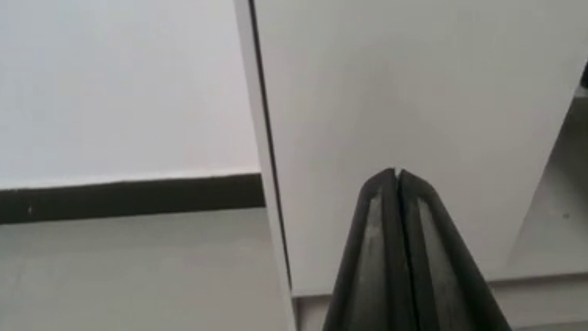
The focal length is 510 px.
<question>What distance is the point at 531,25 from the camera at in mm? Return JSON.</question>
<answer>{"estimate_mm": 357}</answer>
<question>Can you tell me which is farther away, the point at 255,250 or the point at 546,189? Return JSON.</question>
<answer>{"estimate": "point at 255,250"}</answer>
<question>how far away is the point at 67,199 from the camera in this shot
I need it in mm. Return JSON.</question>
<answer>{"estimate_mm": 820}</answer>
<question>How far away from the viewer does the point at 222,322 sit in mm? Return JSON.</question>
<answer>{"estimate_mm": 711}</answer>
